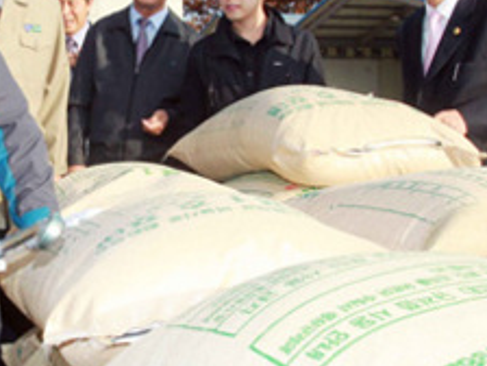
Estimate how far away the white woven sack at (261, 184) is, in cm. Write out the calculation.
Edge pixels: (222, 182), (311, 189)
Physical span ≈ 26.9 cm
Span in pixels = √((311 − 222)² + (189 − 182)²) = 89 px
Focal length ≈ 880 px
Depth = focal length × physical span ÷ span in pixels = 880 × 26.9 ÷ 89 = 266.0 cm
